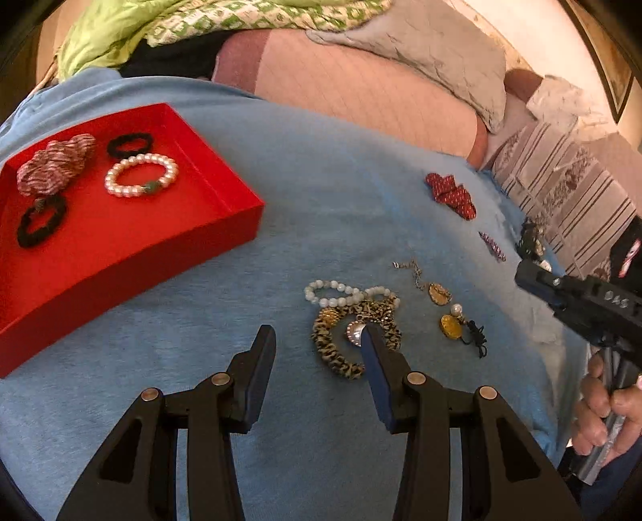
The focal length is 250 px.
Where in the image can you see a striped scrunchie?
[52,166]

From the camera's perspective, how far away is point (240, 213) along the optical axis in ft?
0.480

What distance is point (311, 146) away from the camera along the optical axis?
12.19 inches

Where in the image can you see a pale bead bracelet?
(341, 292)

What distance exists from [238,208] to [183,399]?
143 mm

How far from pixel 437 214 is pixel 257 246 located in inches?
10.19

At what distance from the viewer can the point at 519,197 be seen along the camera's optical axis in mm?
543

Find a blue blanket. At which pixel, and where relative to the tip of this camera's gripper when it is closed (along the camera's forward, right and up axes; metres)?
[321,192], offset (0.116, 0.002, 0.113)

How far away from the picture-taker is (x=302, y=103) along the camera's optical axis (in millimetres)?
452

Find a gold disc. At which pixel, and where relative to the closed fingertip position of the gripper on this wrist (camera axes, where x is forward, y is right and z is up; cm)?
(450, 327), offset (5.8, 11.4, -1.7)

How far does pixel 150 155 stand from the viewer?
0.182m

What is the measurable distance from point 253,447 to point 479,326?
22.6 cm

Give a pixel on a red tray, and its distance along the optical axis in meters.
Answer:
(225, 224), 0.142 meters

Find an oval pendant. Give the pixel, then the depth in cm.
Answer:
(439, 293), 21.4 cm

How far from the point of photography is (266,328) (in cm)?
11.0

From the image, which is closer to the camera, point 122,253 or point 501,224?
point 122,253

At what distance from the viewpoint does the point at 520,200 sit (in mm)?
539

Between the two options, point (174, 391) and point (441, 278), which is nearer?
point (174, 391)

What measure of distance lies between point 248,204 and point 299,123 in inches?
10.88

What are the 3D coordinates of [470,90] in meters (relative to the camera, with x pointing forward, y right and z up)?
(0.471, 0.436, 0.512)

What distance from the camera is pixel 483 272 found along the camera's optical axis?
271mm

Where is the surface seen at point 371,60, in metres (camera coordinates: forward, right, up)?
(0.410, 0.121, 0.482)

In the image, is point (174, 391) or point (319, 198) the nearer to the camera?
point (174, 391)
